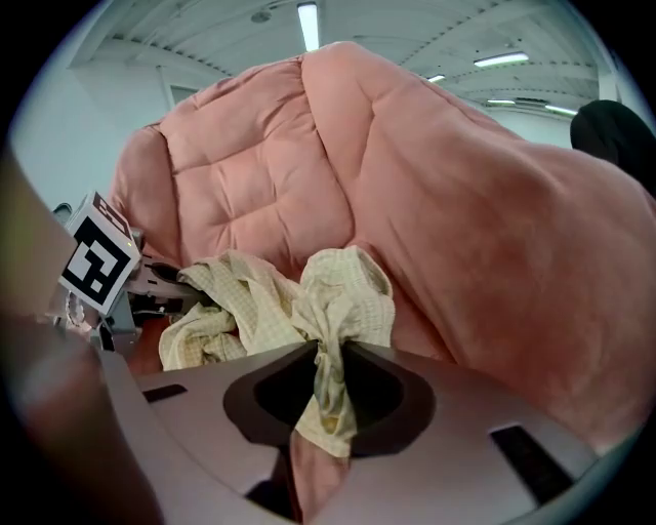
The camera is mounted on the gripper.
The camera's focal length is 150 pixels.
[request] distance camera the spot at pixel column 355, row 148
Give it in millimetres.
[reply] It's roughly 198 millimetres from the lens.
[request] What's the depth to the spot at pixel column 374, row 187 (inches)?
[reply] The spot at pixel column 374, row 187 sits about 7.3 inches away.
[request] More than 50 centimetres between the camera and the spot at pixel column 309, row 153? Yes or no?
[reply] no
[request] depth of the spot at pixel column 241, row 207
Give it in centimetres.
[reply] Estimated at 26.5 centimetres.
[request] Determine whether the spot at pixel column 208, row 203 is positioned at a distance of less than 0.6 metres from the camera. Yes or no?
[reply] yes
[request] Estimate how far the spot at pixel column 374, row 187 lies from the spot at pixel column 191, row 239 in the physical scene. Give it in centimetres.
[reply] ~35.0 centimetres
